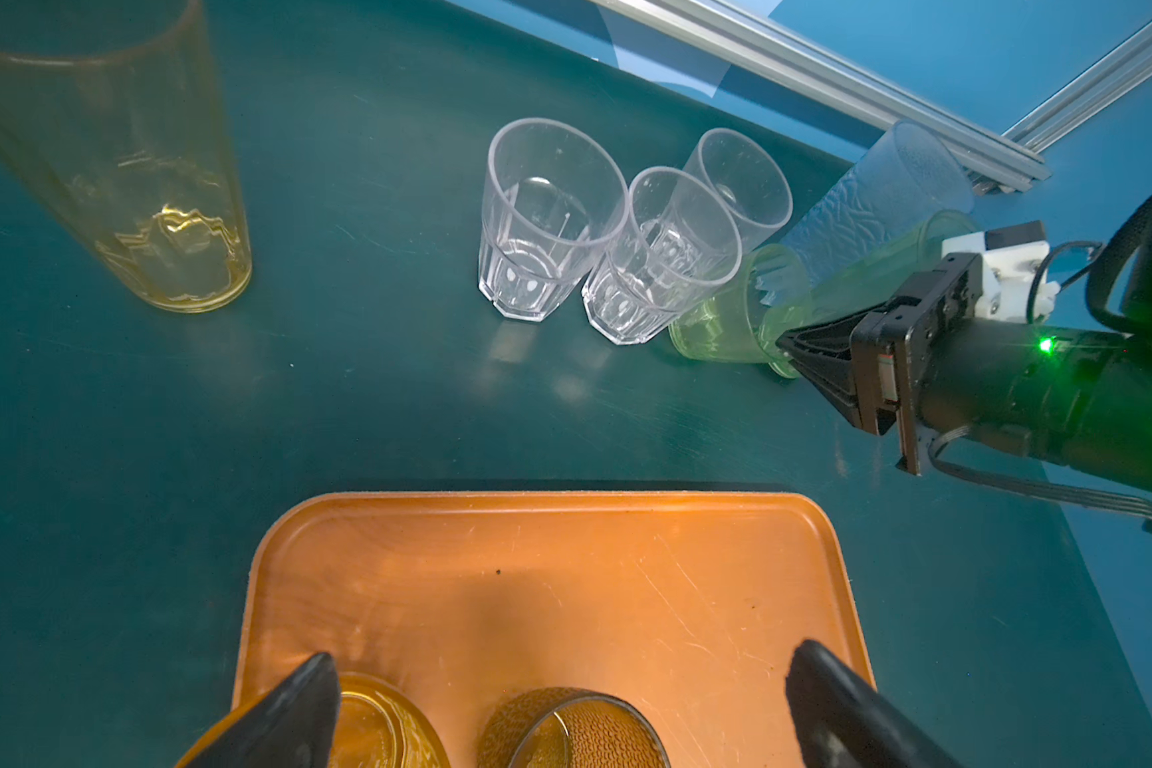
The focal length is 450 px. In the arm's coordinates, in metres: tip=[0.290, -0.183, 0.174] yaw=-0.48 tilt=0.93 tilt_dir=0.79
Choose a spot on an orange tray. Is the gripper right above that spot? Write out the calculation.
Orange tray: at (657, 600)
Going straight down, the gripper lands at: (442, 639)
Error right in the image ~ 0.129 m
Error up in the image ~ 0.018 m
Image right, in the arm's axes = (cos(yaw), sin(yaw)) = (cos(-0.48), sin(-0.48)) = (0.887, -0.462)
Image up, in the arm's axes = (-sin(yaw), cos(yaw)) = (0.462, 0.887)
Move = error right * image right + error up * image up = 0.129 * (0.887, -0.462) + 0.018 * (0.462, 0.887) = (0.123, -0.044) m
New position = tip + move = (0.290, -0.183) + (0.123, -0.044) = (0.413, -0.227) m
Distance to move = sqrt(0.123**2 + (-0.044)**2) = 0.131 m
Lined up (within 0.02 m)? 0.131 >= 0.02, so no
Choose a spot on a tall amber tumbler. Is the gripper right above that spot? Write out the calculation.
Tall amber tumbler: at (72, 57)
Going straight down, the gripper lands at: (442, 639)
Error right in the image ~ -0.134 m
Error up in the image ~ 0.142 m
Image right, in the arm's axes = (cos(yaw), sin(yaw)) = (cos(-0.48), sin(-0.48)) = (0.887, -0.462)
Image up, in the arm's axes = (-sin(yaw), cos(yaw)) = (0.462, 0.887)
Move = error right * image right + error up * image up = -0.134 * (0.887, -0.462) + 0.142 * (0.462, 0.887) = (-0.053, 0.188) m
New position = tip + move = (0.290, -0.183) + (-0.053, 0.188) = (0.237, 0.005) m
Distance to move = sqrt((-0.053)**2 + 0.188**2) = 0.195 m
Lined up (within 0.02 m)? 0.195 >= 0.02, so no
